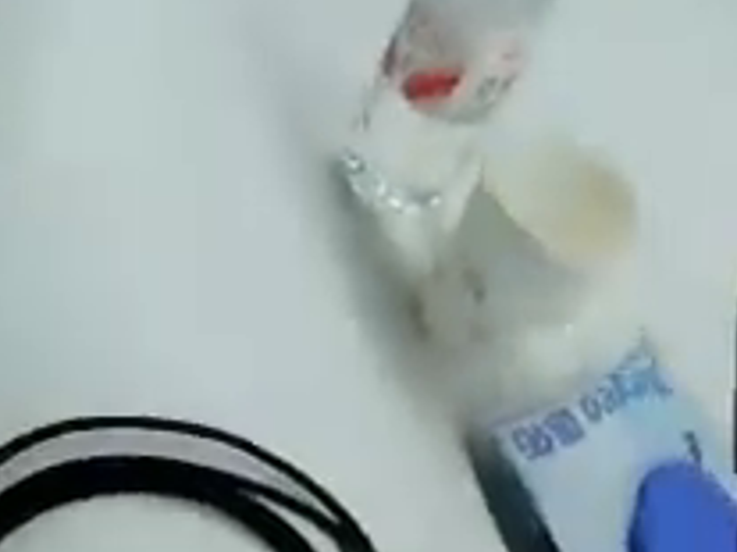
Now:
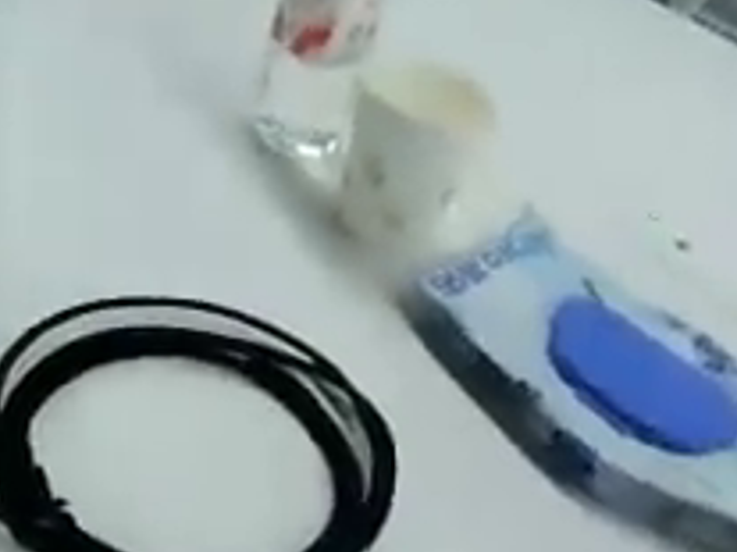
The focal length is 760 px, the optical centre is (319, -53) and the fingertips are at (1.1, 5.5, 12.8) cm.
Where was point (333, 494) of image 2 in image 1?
out of view
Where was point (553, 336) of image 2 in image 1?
[636, 515]
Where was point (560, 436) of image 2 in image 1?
out of view
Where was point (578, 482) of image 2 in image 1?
out of view
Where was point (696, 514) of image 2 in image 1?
out of view
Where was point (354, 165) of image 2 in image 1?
[451, 259]
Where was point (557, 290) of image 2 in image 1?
[654, 448]
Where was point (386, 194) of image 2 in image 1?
[483, 309]
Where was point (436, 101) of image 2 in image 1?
[569, 213]
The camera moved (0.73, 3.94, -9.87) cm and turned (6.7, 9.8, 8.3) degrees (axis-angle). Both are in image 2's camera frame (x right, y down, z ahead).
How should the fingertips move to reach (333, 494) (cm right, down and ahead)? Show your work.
Same point in image 1: out of view, so can't triangulate
Estimated depth ≈ 20.9 cm
Right of the camera ≈ 0.4 cm
Down from the camera ≈ 18.6 cm
From the fingertips = (right, down, depth) − fingertips = (0.4, 18.6, 20.9) − (1.1, 5.5, 12.8) = (-0.7, 13.1, 8.1) cm
Would the fingertips close on that exact spot? no
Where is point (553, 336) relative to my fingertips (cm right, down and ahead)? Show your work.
Same point in image 1: (636, 515)
Lens distortion: too large to triangulate
Estimated depth ≈ 28.9 cm
Right of the camera ≈ 10.2 cm
Down from the camera ≈ 17.0 cm
From the fingertips = (right, down, depth) − fingertips = (10.2, 17.0, 28.9) − (1.1, 5.5, 12.8) = (9.1, 11.5, 16.1) cm
Would the fingertips close on that exact spot? no
